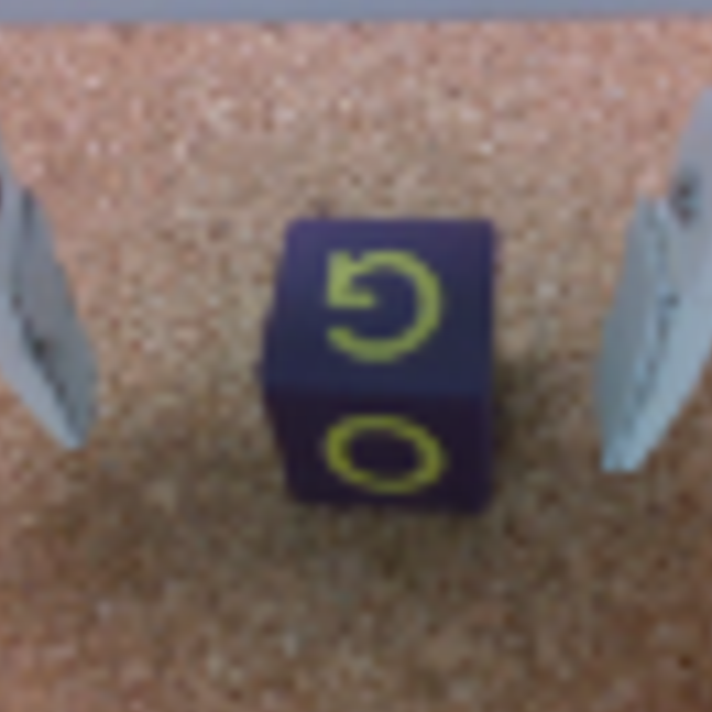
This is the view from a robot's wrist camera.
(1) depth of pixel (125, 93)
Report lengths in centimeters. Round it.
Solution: 26 centimeters
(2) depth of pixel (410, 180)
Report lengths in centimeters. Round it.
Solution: 24 centimeters
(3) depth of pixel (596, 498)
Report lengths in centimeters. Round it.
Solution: 19 centimeters
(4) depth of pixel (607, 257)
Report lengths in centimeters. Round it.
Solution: 22 centimeters
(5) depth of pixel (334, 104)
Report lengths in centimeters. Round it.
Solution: 25 centimeters
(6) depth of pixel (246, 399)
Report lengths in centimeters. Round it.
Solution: 21 centimeters
